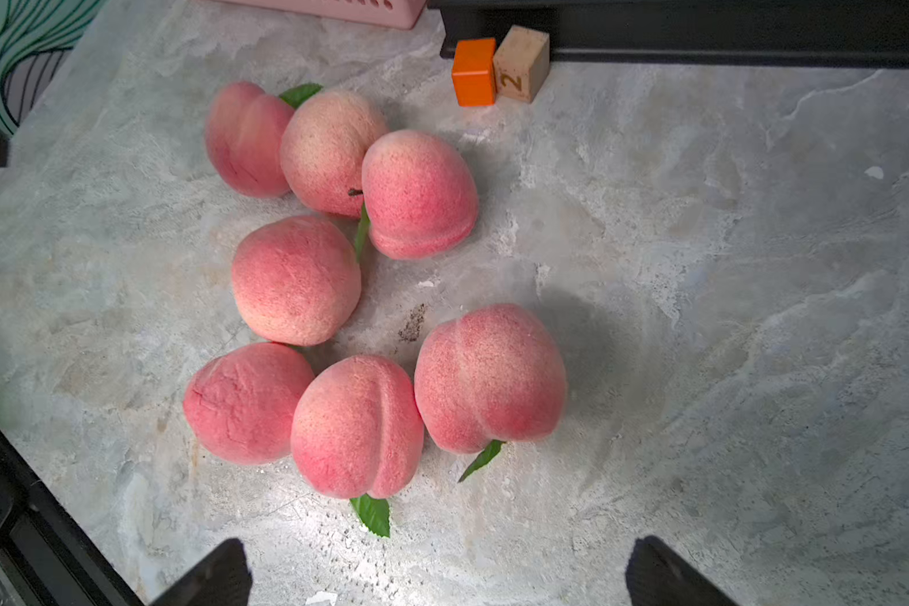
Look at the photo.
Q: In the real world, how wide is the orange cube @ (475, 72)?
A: 3.1 centimetres.
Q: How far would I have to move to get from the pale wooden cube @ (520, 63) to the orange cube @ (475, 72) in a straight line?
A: 3.2 centimetres.
